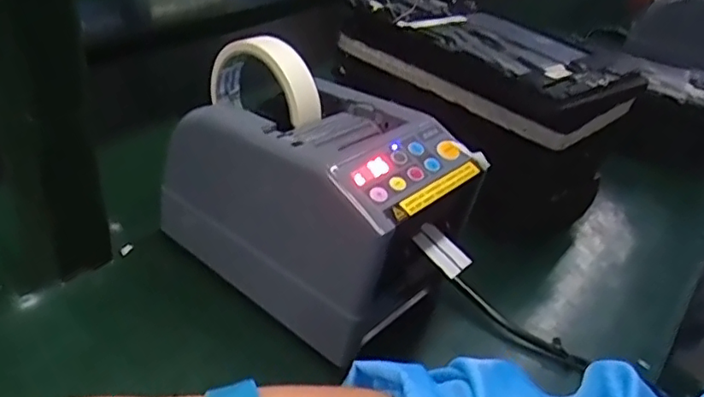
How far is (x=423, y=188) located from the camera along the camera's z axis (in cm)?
35.2

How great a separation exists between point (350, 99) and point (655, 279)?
0.340m

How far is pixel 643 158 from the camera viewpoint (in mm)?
781

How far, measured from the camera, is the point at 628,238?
0.585m

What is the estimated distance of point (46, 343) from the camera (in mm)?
377

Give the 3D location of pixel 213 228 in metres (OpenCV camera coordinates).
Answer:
(-0.097, 0.021, 0.425)

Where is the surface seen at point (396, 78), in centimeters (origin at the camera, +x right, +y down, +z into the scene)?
(4.3, -11.7, 59.1)

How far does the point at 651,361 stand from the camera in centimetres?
43.9

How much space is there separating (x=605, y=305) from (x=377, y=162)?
264mm

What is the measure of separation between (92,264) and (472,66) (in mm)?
344

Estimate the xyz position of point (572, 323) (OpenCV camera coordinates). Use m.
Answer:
(0.167, 0.095, 0.463)

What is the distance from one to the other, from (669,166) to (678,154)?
28 millimetres

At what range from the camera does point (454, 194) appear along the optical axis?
1.255ft

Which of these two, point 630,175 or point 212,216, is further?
point 630,175

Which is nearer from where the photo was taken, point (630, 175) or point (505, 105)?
point (505, 105)

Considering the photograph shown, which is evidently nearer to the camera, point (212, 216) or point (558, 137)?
point (212, 216)

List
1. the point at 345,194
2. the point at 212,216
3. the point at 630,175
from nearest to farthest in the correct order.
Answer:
the point at 345,194
the point at 212,216
the point at 630,175

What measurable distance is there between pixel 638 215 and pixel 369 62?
1.079 ft

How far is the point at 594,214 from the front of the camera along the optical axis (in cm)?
61.3

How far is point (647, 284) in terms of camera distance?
1.784ft

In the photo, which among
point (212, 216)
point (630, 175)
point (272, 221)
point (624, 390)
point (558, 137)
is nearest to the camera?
point (624, 390)

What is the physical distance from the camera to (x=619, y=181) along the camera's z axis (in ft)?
2.464

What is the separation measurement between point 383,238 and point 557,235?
11.87 inches
